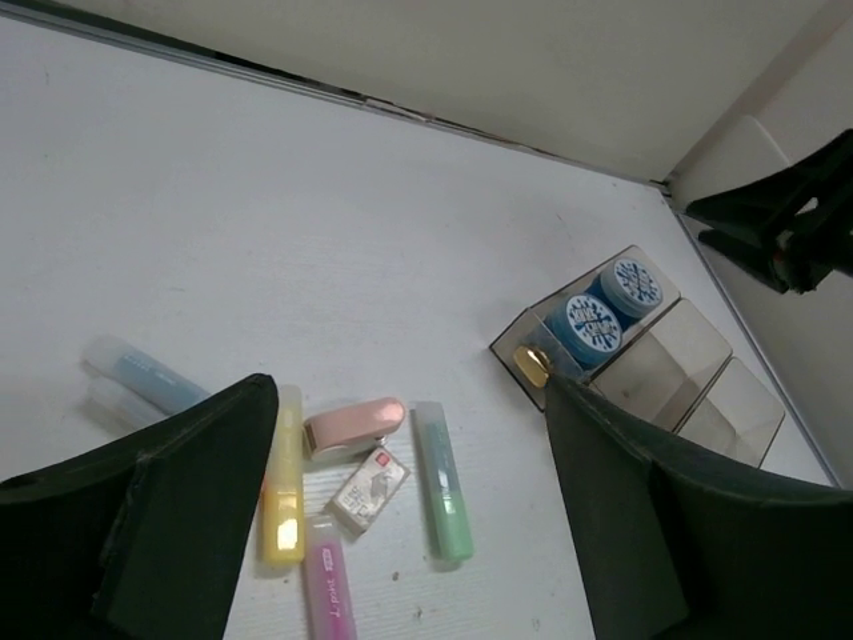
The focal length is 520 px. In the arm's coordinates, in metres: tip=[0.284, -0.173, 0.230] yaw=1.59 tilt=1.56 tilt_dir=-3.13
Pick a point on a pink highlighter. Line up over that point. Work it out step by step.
Pink highlighter: pixel (329, 606)
Where the gripper would land: (263, 559)
Offset right in the image ≈ 0.043 m
Offset up in the image ≈ -0.020 m
Image right, in the arm's axes = (cos(yaw), sin(yaw)) = (cos(1.59), sin(1.59)) = (-0.019, 1.000)
Image up, in the arm's axes = (-sin(yaw), cos(yaw)) = (-1.000, -0.019)
Move = offset right × image right + offset up × image up = 0.043 × (-0.019, 1.000) + (-0.020) × (-1.000, -0.019) = (0.019, 0.043) m
Target = tip + move = (0.284, -0.173) + (0.019, 0.043) = (0.303, -0.130) m
Length of the move = √(0.019² + 0.043²) = 0.047 m
Already lined up (within 0.02 m)? 0.047 ≥ 0.02, so no
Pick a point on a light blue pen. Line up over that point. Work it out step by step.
Light blue pen: pixel (116, 359)
Where the gripper would land: (263, 559)
Offset right in the image ≈ -0.112 m
Offset up in the image ≈ 0.108 m
Image right, in the arm's axes = (cos(yaw), sin(yaw)) = (cos(1.59), sin(1.59)) = (-0.019, 1.000)
Image up, in the arm's axes = (-sin(yaw), cos(yaw)) = (-1.000, -0.019)
Move = offset right × image right + offset up × image up = -0.112 × (-0.019, 1.000) + 0.108 × (-1.000, -0.019) = (-0.106, -0.114) m
Target = tip + move = (0.284, -0.173) + (-0.106, -0.114) = (0.178, -0.287) m
Length of the move = √((-0.106)² + (-0.114)²) = 0.156 m
Already lined up (within 0.02 m)? 0.156 ≥ 0.02, so no
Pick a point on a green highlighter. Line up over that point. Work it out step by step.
Green highlighter: pixel (455, 540)
Where the gripper would land: (263, 559)
Offset right in the image ≈ 0.124 m
Offset up in the image ≈ 0.026 m
Image right, in the arm's axes = (cos(yaw), sin(yaw)) = (cos(1.59), sin(1.59)) = (-0.019, 1.000)
Image up, in the arm's axes = (-sin(yaw), cos(yaw)) = (-1.000, -0.019)
Move = offset right × image right + offset up × image up = 0.124 × (-0.019, 1.000) + 0.026 × (-1.000, -0.019) = (-0.028, 0.124) m
Target = tip + move = (0.284, -0.173) + (-0.028, 0.124) = (0.256, -0.049) m
Length of the move = √((-0.028)² + 0.124²) = 0.127 m
Already lined up (within 0.02 m)? 0.127 ≥ 0.02, so no
